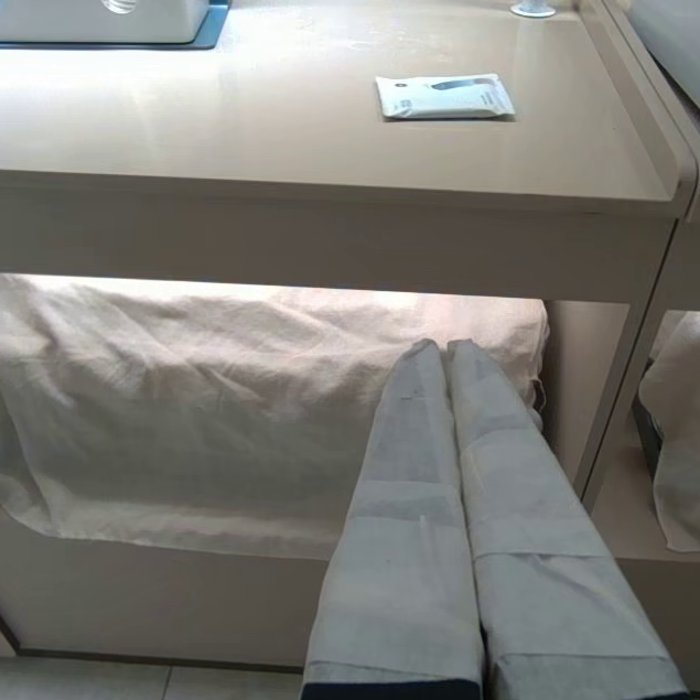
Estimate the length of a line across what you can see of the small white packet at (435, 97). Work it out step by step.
True size: about 12.1 cm
Edge pixels: (381, 99), (508, 95)
Size in pixels = sqrt((508 - 381)^2 + (99 - 95)^2) = 127 px
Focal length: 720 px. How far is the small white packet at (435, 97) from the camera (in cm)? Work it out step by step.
Distance = focal length * true size / size in pixels = 720 * 12.1 / 127 = 68.6 cm
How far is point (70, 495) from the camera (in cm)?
94.4
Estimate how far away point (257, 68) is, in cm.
74.1
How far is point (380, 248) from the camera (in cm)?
60.2
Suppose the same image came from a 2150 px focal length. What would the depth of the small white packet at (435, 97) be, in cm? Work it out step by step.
Distance = focal length * true size / size in pixels = 2150 * 12.1 / 127 = 204.8 cm
